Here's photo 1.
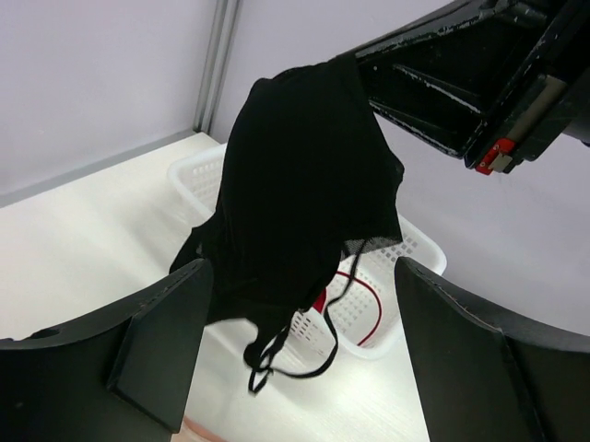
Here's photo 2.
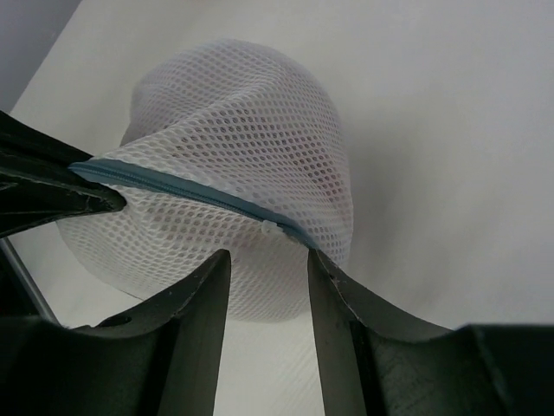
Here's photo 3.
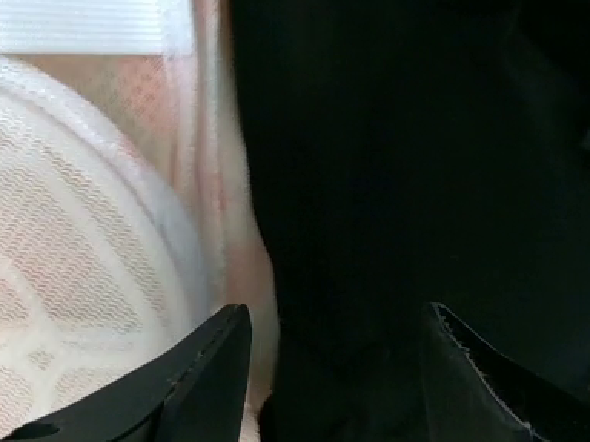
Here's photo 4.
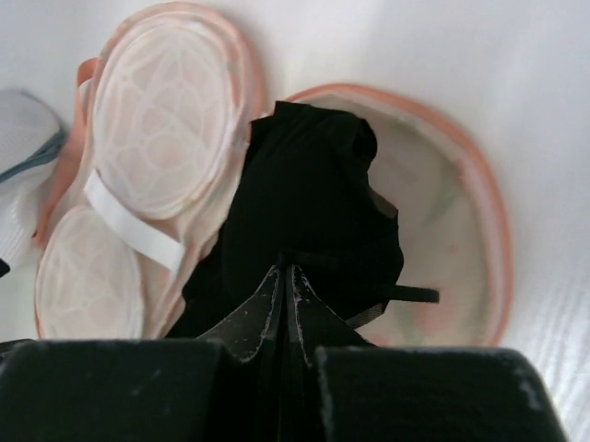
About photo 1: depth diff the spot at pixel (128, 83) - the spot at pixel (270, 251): 35.9 centimeters
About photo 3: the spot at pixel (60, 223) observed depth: 13.5 centimeters
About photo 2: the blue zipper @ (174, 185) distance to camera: 13.7 centimeters
